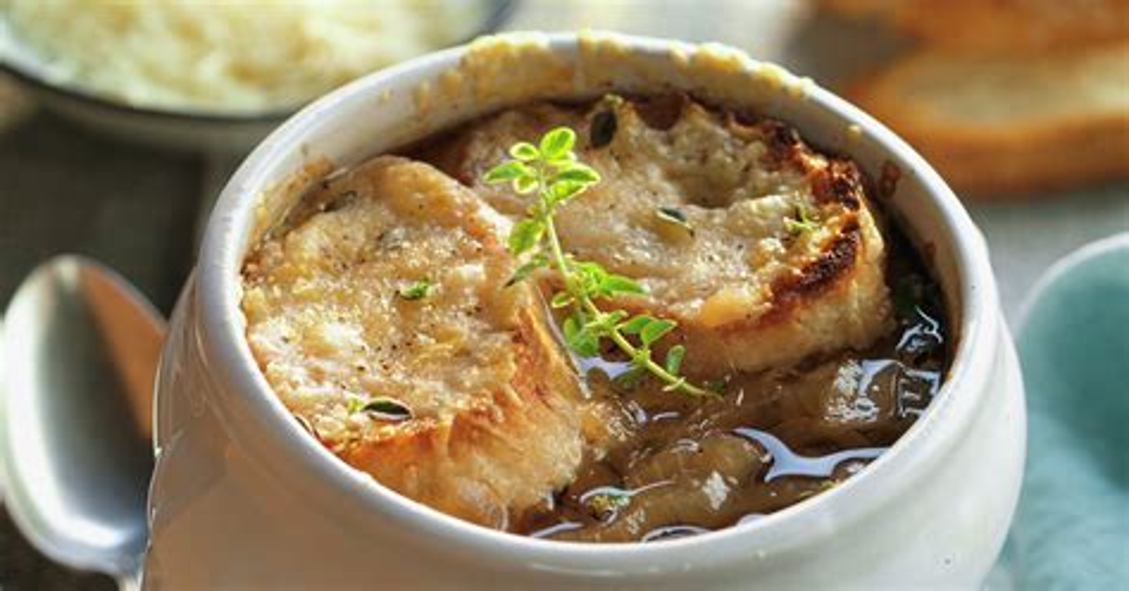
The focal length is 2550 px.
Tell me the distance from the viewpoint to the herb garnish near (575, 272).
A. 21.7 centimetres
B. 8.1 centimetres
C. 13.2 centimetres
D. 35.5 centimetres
D
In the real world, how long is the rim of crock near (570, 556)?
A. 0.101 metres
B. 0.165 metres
A
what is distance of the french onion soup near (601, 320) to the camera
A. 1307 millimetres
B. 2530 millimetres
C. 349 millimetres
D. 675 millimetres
C
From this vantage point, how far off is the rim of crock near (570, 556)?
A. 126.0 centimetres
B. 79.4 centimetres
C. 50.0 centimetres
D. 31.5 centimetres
D
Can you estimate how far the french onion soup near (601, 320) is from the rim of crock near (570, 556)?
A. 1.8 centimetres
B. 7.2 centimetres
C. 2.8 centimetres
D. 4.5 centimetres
D
